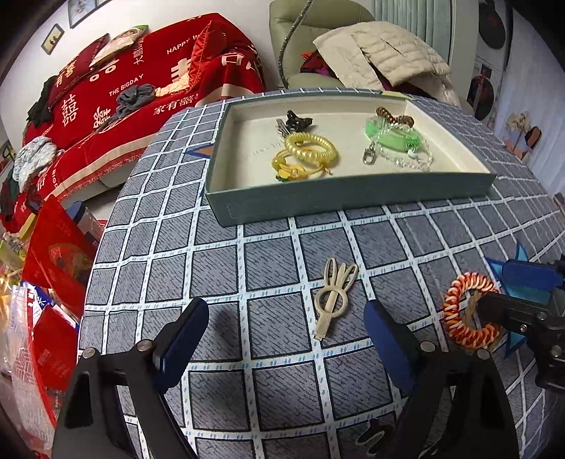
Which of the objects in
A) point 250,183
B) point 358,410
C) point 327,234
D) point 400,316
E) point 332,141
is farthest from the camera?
point 332,141

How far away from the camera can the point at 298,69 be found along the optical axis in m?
0.79

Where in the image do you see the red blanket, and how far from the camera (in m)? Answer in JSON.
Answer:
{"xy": [148, 88], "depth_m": 0.884}

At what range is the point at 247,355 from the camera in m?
0.11

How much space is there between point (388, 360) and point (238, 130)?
0.958ft

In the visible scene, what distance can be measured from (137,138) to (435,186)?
1.13 meters

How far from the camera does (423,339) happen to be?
103 mm

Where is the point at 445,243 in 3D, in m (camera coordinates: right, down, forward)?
(0.129, 0.002, 0.141)

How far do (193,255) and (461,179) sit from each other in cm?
24.0

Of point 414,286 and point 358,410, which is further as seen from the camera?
point 414,286

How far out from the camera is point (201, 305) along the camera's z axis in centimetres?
10.1

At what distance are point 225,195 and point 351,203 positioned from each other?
0.304ft

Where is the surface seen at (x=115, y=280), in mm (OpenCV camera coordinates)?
(-144, 33, 142)

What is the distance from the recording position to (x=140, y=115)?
0.75 meters

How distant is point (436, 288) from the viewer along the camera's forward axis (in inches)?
4.77

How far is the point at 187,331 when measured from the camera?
0.08 metres

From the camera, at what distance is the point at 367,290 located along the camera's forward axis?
12.7 centimetres

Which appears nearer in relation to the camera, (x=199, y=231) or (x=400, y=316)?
(x=400, y=316)
